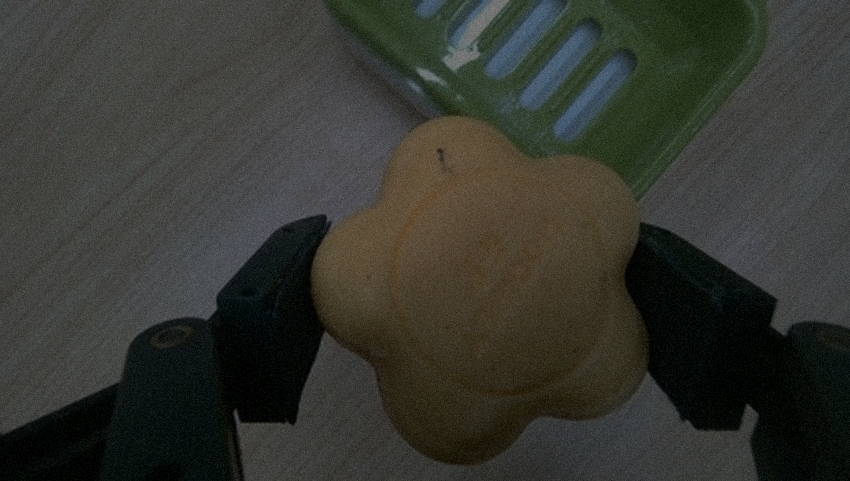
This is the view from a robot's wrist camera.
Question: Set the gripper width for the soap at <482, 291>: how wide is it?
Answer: Best guess: 5.5 centimetres.

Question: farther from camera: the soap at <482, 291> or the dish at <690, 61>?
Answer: the dish

